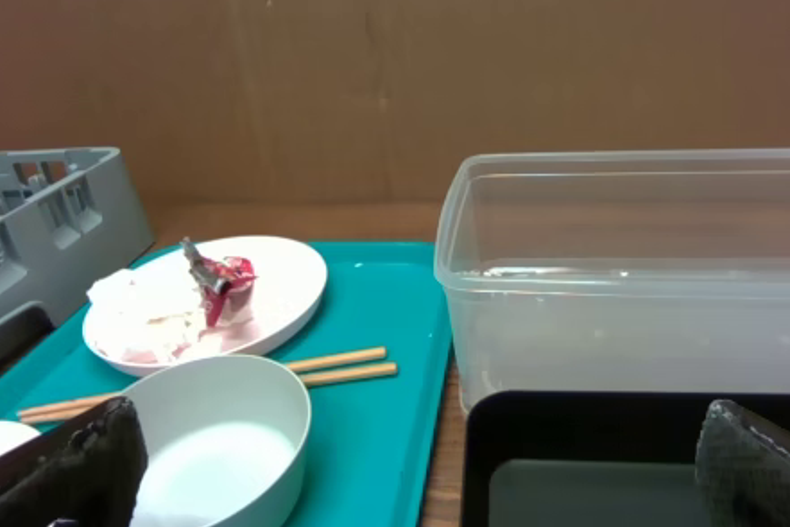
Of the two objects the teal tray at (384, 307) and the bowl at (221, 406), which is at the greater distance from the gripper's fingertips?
the teal tray
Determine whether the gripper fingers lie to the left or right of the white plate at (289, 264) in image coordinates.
right
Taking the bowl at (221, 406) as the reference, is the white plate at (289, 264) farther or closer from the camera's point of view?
farther
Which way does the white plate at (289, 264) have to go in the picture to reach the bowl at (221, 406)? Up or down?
down
